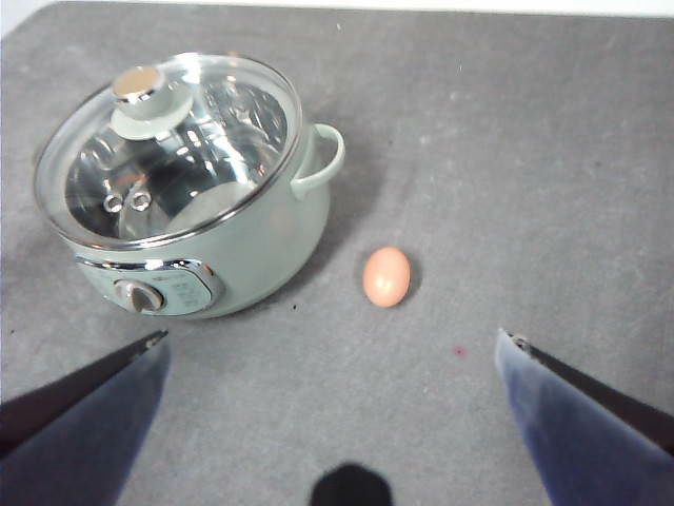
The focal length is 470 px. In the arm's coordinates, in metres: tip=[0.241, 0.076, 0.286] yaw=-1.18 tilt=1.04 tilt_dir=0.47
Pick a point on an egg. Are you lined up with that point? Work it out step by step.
Egg: at (387, 275)
Spot straight below the gripper: below the image
Offset right in the image: about 0.007 m
Offset up in the image: about 0.181 m
Image right, in the arm's axes = (cos(yaw), sin(yaw)) = (cos(-1.18), sin(-1.18)) = (0.381, -0.925)
Image up, in the arm's axes = (-sin(yaw), cos(yaw)) = (0.925, 0.381)
Move = offset right * image right + offset up * image up = 0.007 * (0.381, -0.925) + 0.181 * (0.925, 0.381) = (0.170, 0.062) m
Target = tip + move = (0.241, 0.076) + (0.170, 0.062) = (0.411, 0.138) m
Length of the move = sqrt(0.170^2 + 0.062^2) = 0.181 m
Lined up (within 0.02 m)? 0.181 >= 0.02, so no
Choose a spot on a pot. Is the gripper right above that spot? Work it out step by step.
Pot: at (199, 242)
Spot straight below the gripper: below the image
Offset right in the image: about -0.130 m
Offset up in the image: about 0.165 m
Image right, in the arm's axes = (cos(yaw), sin(yaw)) = (cos(-1.18), sin(-1.18)) = (0.381, -0.925)
Image up, in the arm's axes = (-sin(yaw), cos(yaw)) = (0.925, 0.381)
Move = offset right * image right + offset up * image up = -0.130 * (0.381, -0.925) + 0.165 * (0.925, 0.381) = (0.103, 0.183) m
Target = tip + move = (0.241, 0.076) + (0.103, 0.183) = (0.344, 0.259) m
Length of the move = sqrt(0.103^2 + 0.183^2) = 0.210 m
Lined up (within 0.02 m)? 0.210 >= 0.02, so no
